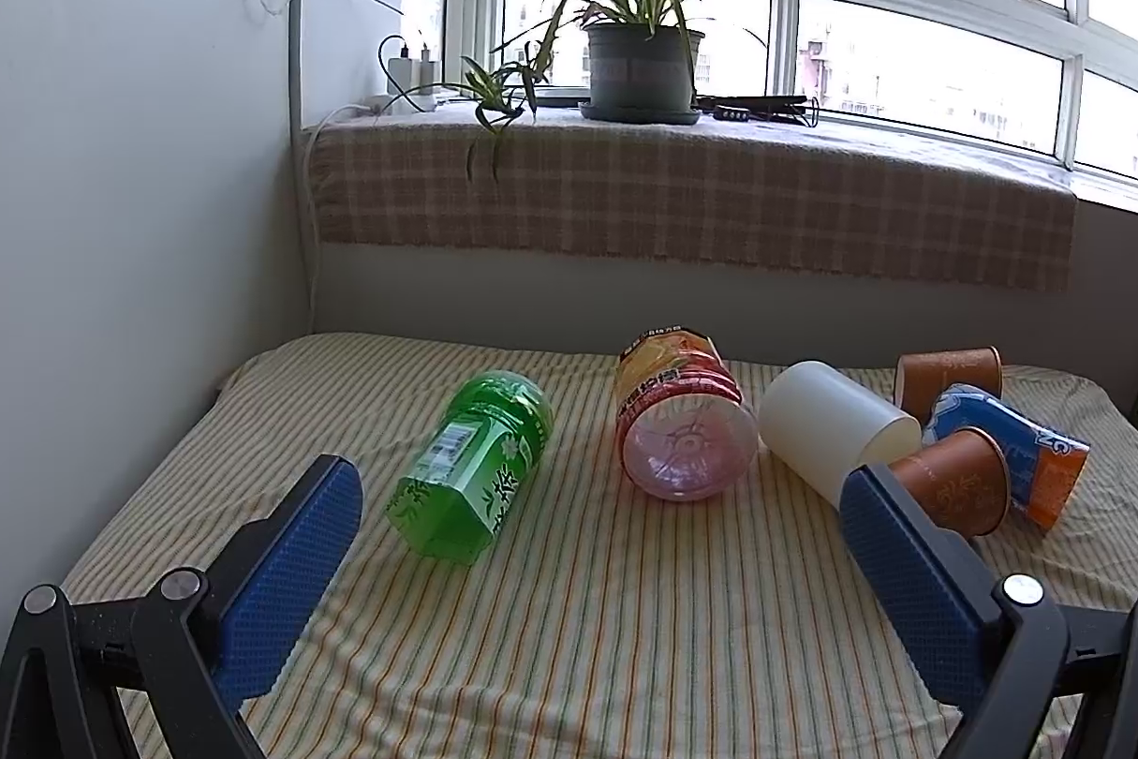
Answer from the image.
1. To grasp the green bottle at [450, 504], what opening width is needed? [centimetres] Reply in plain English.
To fit around the green bottle at [450, 504], the fingers should spread 5.2 cm.
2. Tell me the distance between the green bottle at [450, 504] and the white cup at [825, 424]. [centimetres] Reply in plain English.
The straight-line distance between the green bottle at [450, 504] and the white cup at [825, 424] is 21.8 cm.
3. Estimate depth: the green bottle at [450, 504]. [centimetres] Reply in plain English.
From where the picture was taken, the green bottle at [450, 504] is about 26.4 cm away.
